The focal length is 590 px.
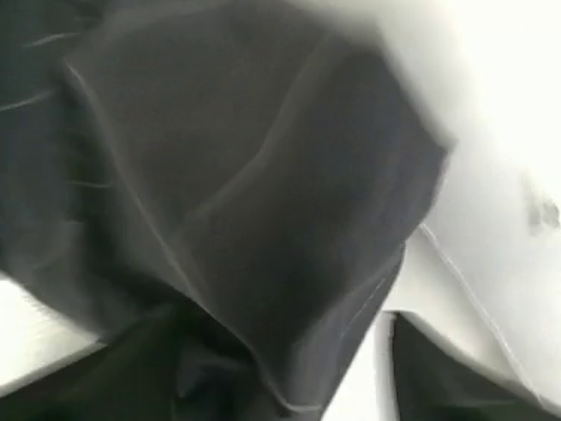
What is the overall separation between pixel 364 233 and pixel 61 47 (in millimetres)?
166

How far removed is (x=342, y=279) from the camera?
0.499 feet

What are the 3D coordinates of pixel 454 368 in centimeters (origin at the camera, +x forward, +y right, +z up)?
(9.8, 3.0, -2.7)

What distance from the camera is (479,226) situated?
28.3cm

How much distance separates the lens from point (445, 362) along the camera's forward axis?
0.329 ft

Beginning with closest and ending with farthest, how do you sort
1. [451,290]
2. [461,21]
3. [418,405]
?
[418,405] → [461,21] → [451,290]

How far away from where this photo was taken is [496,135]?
0.254 metres

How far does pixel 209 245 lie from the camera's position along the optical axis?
0.155 metres

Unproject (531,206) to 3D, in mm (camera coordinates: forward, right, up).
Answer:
(269, 117, 2)

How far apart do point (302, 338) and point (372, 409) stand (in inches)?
12.10

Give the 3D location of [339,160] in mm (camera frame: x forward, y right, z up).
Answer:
(164, 16, 14)

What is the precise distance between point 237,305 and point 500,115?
0.158 metres

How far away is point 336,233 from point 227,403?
54 mm

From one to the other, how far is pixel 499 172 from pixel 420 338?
0.172 meters

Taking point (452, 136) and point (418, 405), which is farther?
point (452, 136)

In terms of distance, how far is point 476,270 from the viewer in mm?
299

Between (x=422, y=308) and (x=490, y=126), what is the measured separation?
0.119m

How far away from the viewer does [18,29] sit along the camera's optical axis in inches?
10.05

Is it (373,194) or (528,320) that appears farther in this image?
(528,320)

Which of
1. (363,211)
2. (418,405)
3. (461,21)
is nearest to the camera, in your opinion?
(418,405)

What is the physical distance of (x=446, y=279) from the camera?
31.2cm

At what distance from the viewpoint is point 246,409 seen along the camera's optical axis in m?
0.150
